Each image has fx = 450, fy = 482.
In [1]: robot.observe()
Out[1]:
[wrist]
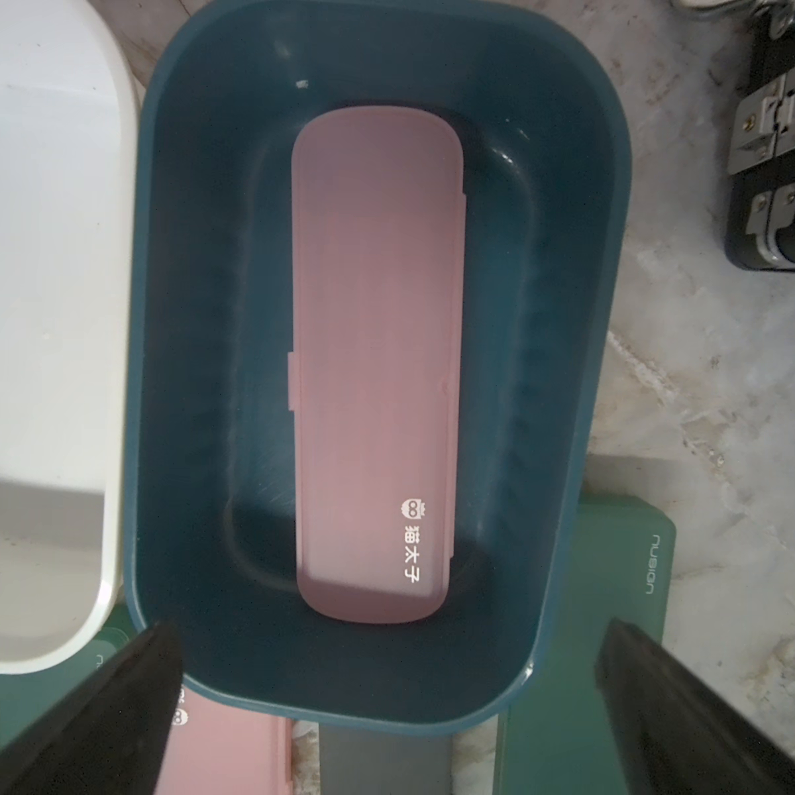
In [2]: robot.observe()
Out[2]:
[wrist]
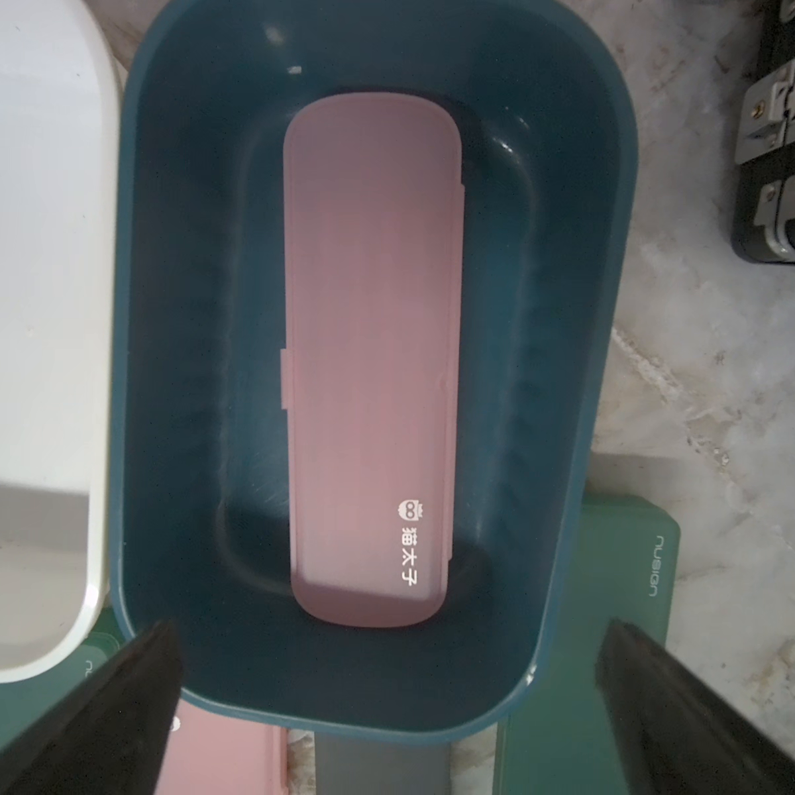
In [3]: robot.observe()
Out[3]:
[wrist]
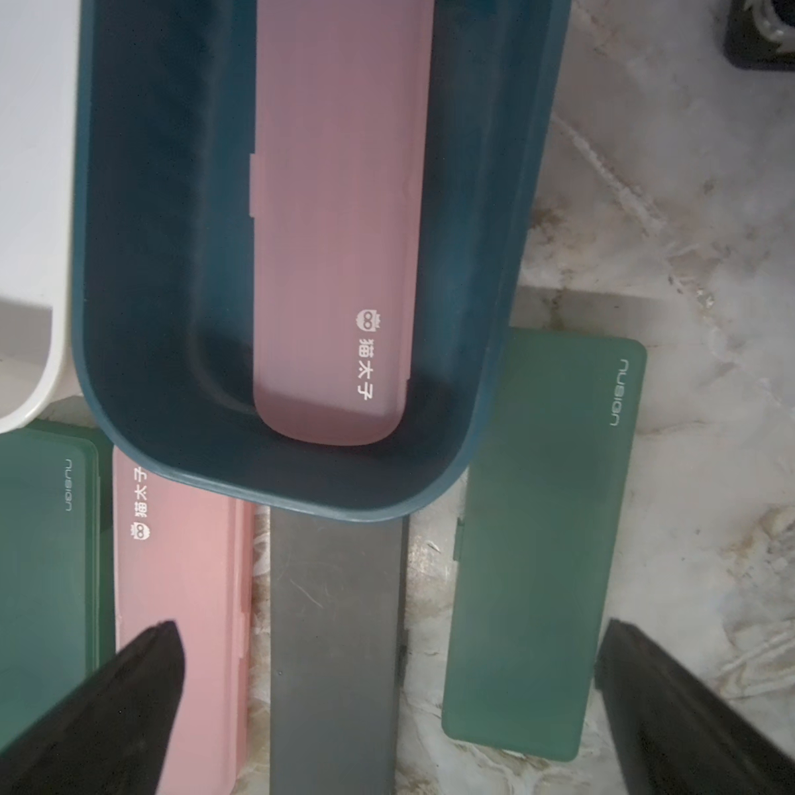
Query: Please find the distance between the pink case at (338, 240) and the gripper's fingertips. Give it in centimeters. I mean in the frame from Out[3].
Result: 15.3 cm
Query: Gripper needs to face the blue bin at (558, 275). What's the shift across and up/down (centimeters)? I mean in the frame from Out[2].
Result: 6.4 cm right and 4.9 cm up
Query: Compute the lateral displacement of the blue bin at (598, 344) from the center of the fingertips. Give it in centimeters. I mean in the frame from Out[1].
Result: 6.9 cm right
